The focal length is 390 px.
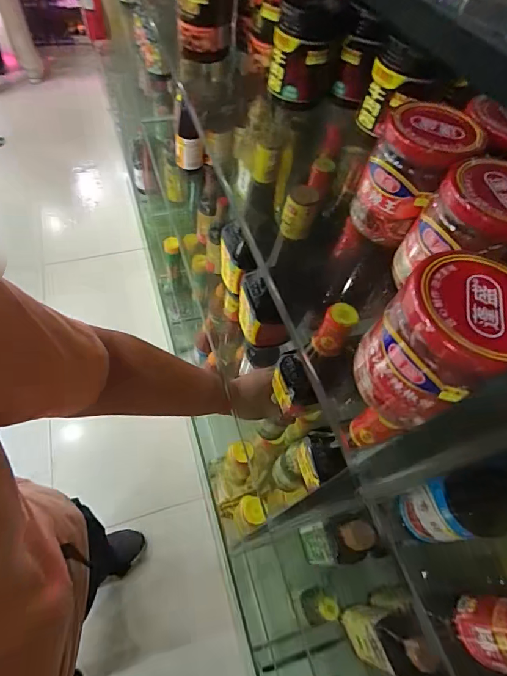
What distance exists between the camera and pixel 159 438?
1482 millimetres

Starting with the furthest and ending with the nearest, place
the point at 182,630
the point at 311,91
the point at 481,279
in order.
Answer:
the point at 182,630 > the point at 311,91 > the point at 481,279

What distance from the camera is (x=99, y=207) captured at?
2027mm

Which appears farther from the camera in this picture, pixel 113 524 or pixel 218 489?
pixel 113 524

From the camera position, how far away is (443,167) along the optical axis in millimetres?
255

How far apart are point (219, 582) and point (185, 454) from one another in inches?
15.19

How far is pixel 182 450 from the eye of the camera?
1.470 meters

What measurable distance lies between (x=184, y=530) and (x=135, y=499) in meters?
0.196

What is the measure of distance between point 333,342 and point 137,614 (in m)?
1.287

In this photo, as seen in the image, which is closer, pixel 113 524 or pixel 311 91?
pixel 311 91

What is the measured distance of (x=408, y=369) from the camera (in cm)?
20.5

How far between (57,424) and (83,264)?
82.0 centimetres

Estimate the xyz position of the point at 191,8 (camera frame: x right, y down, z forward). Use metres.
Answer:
(-0.069, -0.367, 0.381)

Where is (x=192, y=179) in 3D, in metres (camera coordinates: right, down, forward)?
(-0.175, -0.452, 1.033)

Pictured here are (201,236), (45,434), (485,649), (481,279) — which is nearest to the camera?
(481,279)

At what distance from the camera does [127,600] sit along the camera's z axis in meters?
1.327

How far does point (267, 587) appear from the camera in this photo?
1.179 m

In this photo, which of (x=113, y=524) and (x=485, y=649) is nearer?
(x=485, y=649)

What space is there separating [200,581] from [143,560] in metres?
0.192

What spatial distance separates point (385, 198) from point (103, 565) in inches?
52.97

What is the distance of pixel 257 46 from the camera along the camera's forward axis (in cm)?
40.7

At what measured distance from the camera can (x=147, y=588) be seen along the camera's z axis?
4.419ft

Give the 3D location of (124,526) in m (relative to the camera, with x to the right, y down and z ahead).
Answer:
(-0.441, 0.603, 1.387)
